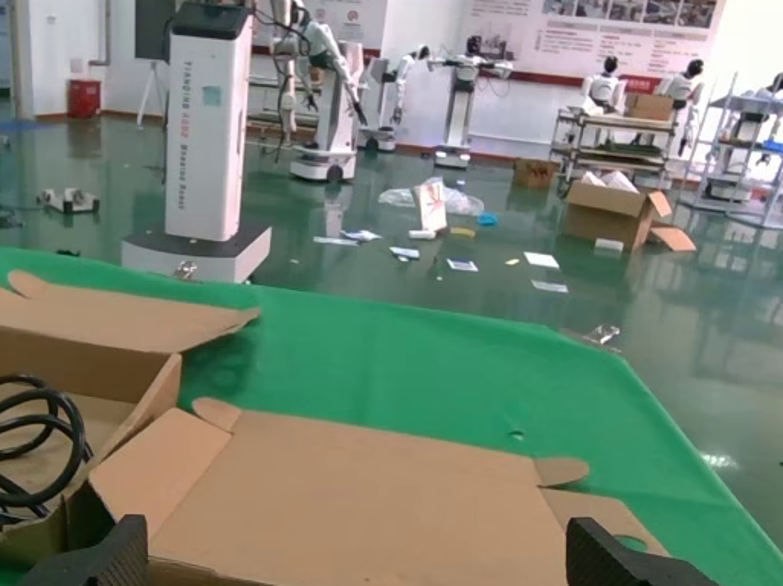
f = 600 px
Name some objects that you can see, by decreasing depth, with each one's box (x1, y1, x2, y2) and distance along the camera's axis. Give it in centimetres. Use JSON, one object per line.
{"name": "red trash bin", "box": [69, 79, 101, 119], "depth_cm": 673.0}
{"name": "white humanoid robot", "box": [360, 46, 430, 153], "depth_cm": 671.2}
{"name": "white humanoid robot", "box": [429, 37, 513, 168], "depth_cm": 658.7}
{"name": "white humanoid robot", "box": [566, 56, 626, 143], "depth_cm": 600.0}
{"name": "white humanoid robot", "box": [655, 60, 704, 156], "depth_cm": 580.8}
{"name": "clear plastic bag", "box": [379, 177, 485, 217], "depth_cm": 509.7}
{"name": "open brown cardboard box", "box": [563, 180, 696, 252], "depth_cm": 461.4}
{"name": "white paper sheet", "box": [524, 252, 560, 270], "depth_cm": 396.7}

